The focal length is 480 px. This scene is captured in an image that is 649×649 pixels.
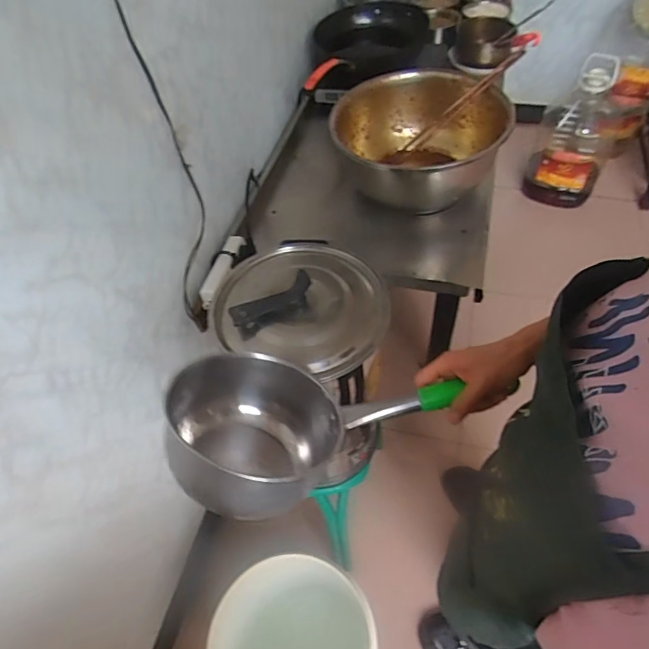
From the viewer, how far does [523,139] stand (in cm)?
191.2

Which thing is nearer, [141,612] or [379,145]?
[141,612]

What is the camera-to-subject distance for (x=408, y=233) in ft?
3.508

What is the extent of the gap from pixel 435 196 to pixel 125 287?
65.2 cm

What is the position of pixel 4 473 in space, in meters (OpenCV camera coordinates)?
(-0.392, 0.182, 0.589)

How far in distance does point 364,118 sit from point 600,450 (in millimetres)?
1057

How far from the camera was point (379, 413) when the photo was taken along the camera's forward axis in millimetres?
512

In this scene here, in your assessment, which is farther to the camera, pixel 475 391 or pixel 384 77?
pixel 384 77

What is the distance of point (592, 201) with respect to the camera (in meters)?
1.828

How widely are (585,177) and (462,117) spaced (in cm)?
84.7

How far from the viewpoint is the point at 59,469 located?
68.3 cm

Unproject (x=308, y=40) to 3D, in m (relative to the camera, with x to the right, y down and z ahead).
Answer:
(-0.044, -0.774, 1.308)

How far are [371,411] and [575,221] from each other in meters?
1.661

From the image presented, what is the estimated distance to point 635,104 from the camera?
1.833 meters

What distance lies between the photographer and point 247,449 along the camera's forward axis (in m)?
0.567

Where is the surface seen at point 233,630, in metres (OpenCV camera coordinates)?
(-0.171, 0.576, 0.906)

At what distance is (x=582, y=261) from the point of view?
6.031 feet

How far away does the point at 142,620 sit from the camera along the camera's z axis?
0.991 m

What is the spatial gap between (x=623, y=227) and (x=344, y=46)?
124.4 cm

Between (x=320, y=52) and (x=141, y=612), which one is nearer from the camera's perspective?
(x=141, y=612)

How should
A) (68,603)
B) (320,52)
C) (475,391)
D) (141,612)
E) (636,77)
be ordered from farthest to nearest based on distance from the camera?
1. (636,77)
2. (320,52)
3. (141,612)
4. (68,603)
5. (475,391)

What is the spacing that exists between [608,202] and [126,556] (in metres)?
1.951

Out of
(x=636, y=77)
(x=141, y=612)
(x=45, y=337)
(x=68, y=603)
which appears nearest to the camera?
(x=45, y=337)
